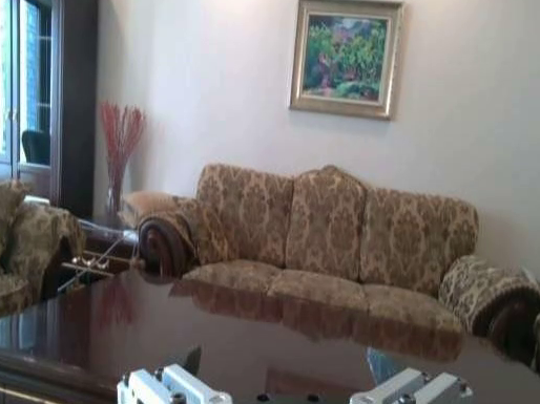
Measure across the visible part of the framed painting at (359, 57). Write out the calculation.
True size: about 76.7 cm
Opposite edges: (295, 52), (397, 61)
Size in pixels = sqrt((397 - 295)^2 + (61 - 52)^2) = 102 px
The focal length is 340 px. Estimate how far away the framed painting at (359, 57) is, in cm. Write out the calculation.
Depth = focal length * true size / size in pixels = 340 * 76.7 / 102 = 255.7 cm
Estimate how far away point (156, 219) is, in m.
2.09
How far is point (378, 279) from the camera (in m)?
2.33
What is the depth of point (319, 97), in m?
2.69
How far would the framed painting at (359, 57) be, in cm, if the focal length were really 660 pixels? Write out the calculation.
Depth = focal length * true size / size in pixels = 660 * 76.7 / 102 = 496.3 cm
